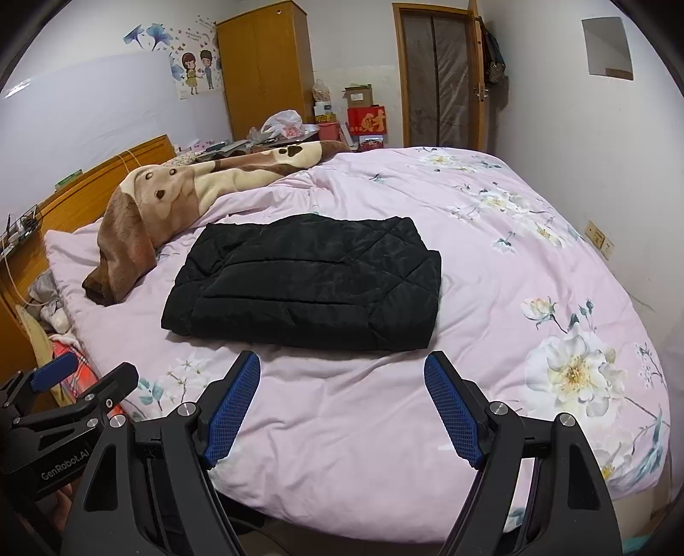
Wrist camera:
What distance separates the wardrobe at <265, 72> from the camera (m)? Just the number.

1.778

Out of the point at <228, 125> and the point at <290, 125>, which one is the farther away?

point at <228, 125>

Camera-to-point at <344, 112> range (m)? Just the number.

2.383

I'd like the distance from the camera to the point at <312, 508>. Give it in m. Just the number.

0.219

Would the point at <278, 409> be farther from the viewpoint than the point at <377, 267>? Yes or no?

No.

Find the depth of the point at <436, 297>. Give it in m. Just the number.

0.365

